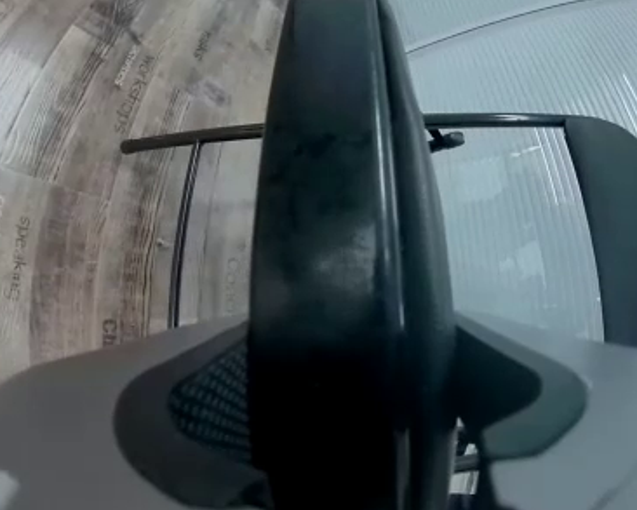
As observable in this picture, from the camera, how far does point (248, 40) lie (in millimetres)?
589

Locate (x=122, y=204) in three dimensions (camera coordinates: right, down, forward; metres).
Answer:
(-0.336, -0.069, 0.401)

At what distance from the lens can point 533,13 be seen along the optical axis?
43.7 centimetres

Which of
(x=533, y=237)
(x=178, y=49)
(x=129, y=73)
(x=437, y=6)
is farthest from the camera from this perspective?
(x=437, y=6)

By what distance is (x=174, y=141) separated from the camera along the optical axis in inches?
13.00

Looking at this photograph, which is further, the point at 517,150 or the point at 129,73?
the point at 517,150

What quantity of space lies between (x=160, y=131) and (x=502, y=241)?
2.731ft

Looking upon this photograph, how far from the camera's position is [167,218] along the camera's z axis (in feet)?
1.542

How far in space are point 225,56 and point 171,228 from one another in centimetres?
45.1

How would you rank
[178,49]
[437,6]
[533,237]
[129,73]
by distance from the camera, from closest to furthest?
[129,73] → [178,49] → [533,237] → [437,6]

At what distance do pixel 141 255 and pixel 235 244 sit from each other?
0.680 feet

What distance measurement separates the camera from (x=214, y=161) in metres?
0.546

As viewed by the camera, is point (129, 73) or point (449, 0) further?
point (449, 0)

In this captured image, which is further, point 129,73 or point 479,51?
point 479,51

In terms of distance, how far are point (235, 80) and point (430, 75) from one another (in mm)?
639

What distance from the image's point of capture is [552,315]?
1.665ft

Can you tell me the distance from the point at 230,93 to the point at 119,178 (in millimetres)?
344

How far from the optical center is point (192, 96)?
1.583 ft

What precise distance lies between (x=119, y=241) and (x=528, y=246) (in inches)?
34.42

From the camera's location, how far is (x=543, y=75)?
0.469m

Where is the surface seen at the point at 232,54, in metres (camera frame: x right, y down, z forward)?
(-0.248, -0.507, 0.552)

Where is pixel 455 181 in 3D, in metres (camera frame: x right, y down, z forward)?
(0.392, -0.199, 0.666)

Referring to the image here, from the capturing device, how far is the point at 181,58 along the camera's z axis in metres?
0.447
